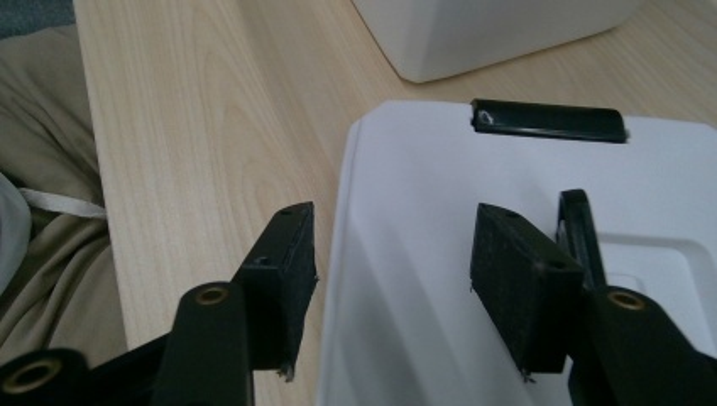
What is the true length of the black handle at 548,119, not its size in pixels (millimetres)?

~68 millimetres.

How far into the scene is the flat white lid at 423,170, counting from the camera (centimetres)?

~15.4 centimetres.

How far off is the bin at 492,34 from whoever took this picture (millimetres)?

~189 millimetres.

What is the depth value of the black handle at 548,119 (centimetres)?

~16.3 centimetres.

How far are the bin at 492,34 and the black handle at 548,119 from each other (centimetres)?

~5.8 centimetres.

